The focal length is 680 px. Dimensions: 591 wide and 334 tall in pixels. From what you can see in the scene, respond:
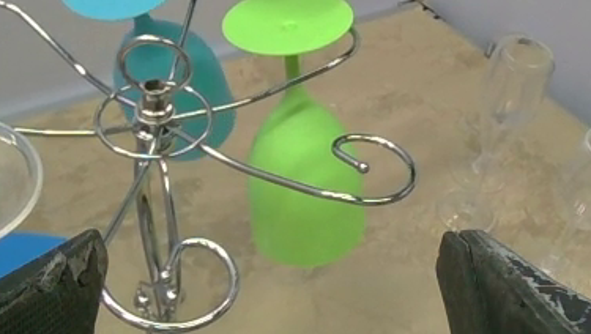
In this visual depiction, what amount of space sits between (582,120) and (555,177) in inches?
7.71

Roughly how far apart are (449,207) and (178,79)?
0.501 metres

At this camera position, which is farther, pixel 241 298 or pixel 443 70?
pixel 443 70

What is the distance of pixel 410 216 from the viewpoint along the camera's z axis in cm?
74.8

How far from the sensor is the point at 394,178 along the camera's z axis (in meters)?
0.787

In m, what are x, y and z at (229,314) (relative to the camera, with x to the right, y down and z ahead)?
(-0.060, 0.134, 0.634)

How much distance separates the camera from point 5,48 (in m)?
0.759

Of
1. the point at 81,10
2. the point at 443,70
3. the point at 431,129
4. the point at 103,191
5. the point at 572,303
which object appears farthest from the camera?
the point at 443,70

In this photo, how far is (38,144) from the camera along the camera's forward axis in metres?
0.765

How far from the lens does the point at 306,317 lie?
2.101ft

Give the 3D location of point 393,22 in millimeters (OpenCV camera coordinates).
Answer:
(153, -226, 1044)

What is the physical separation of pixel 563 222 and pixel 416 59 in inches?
13.07

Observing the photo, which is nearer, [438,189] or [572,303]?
[572,303]

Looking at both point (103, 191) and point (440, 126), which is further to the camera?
point (440, 126)

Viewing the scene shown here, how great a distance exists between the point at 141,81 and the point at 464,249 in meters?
0.220

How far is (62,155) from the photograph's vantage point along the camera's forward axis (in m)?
0.756

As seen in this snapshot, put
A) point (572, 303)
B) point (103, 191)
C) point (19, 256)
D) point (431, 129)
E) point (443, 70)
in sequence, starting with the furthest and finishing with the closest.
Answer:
point (443, 70) → point (431, 129) → point (103, 191) → point (19, 256) → point (572, 303)

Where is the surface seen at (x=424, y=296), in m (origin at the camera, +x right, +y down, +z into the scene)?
(0.128, 0.127, 0.671)

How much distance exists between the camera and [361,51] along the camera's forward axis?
97.4 centimetres

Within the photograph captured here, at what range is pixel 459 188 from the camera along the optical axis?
791mm

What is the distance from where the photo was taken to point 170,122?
0.327 meters

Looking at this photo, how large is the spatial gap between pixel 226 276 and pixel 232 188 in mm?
120

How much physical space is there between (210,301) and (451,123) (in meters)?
0.411
